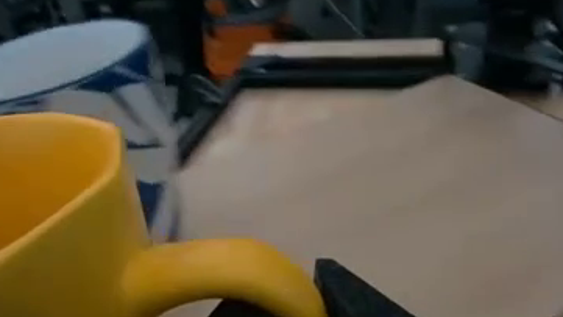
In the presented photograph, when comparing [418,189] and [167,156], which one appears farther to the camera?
[418,189]

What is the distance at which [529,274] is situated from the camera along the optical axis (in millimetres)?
215

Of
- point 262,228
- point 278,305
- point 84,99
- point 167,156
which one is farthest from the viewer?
point 262,228

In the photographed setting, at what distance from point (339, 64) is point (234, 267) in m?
0.701

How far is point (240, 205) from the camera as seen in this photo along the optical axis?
0.280m

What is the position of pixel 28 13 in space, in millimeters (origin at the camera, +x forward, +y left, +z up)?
(3612, 1817, 1039)

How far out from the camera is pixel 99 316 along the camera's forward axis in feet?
0.268

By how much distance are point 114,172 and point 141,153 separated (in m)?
0.112

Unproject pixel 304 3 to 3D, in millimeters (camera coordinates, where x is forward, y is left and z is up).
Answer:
(3446, -148, 1015)

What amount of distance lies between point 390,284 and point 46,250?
0.565 feet

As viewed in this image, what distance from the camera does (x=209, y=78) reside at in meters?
2.852

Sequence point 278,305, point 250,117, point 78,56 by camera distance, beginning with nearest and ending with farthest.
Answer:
point 278,305, point 78,56, point 250,117

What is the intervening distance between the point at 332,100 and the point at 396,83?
0.092 metres

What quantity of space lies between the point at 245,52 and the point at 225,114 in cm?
199.1

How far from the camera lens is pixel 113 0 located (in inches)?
116.75

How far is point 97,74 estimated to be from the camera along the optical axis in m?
0.174

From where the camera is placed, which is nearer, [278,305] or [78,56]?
[278,305]

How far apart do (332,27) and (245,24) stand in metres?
0.826

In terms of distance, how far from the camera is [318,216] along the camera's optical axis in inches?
10.39

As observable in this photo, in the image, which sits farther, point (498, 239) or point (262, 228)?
point (262, 228)

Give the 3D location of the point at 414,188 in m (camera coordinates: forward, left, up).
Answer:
(0.274, -0.071, -0.016)

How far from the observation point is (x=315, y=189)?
0.284 meters

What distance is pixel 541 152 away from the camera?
11.33 inches
